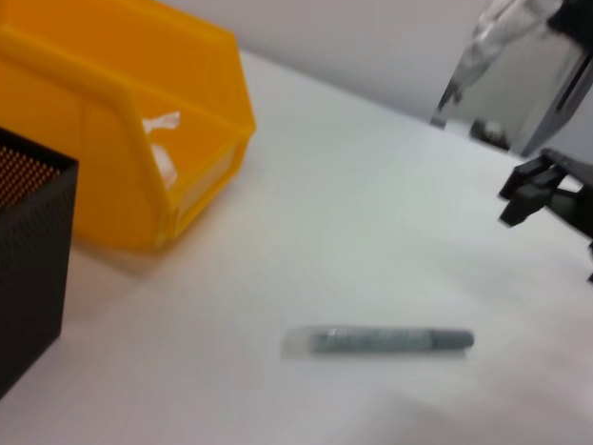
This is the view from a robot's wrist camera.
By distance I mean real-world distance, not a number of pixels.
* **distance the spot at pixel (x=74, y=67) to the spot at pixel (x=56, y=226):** 3.7 in
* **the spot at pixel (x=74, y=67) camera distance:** 11.6 in
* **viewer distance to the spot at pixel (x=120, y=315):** 12.7 in
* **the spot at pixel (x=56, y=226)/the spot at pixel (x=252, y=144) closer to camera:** the spot at pixel (x=56, y=226)
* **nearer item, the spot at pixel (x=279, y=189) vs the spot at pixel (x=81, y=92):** the spot at pixel (x=81, y=92)
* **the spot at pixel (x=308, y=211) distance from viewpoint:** 18.8 in
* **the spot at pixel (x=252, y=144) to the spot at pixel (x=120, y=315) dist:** 10.3 in
